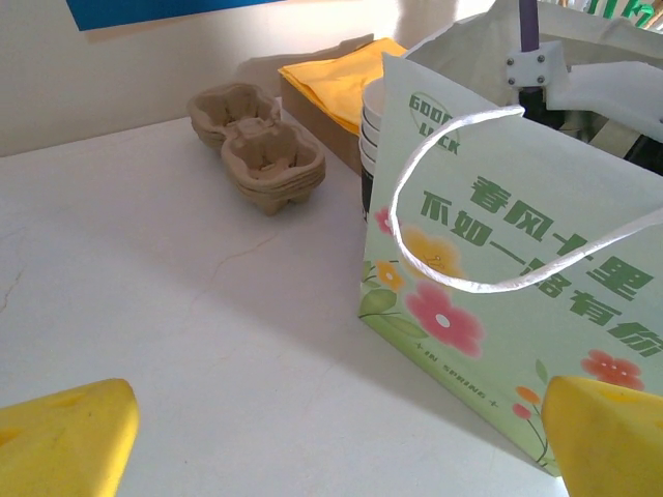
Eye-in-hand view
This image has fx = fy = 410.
Which lies at a shorter distance from the camera: the spot at (508, 326) or the spot at (237, 346)? Answer: spot at (508, 326)
Work out whether the spot at (377, 111) or the spot at (609, 207) is the more distant one. Answer: spot at (377, 111)
Determine the distance from the spot at (271, 88) to the spot at (237, 346). (Unit: centimetres) Digits only. Answer: 46.5
From where this photo was taken, how far away is the spot at (87, 430)? (Unit: centimetres) Digits only. Answer: 7.8
What's the straight distance from the spot at (609, 207) over to the spot at (449, 305)? (Unit: centimetres) Digits only. Answer: 13.6
Looking at this photo, is the spot at (449, 305) farther from the camera than the spot at (271, 88)? Answer: no
How far is the spot at (87, 430) located from the spot at (377, 111)? (Unit: centimetres) Digits only. Answer: 32.5
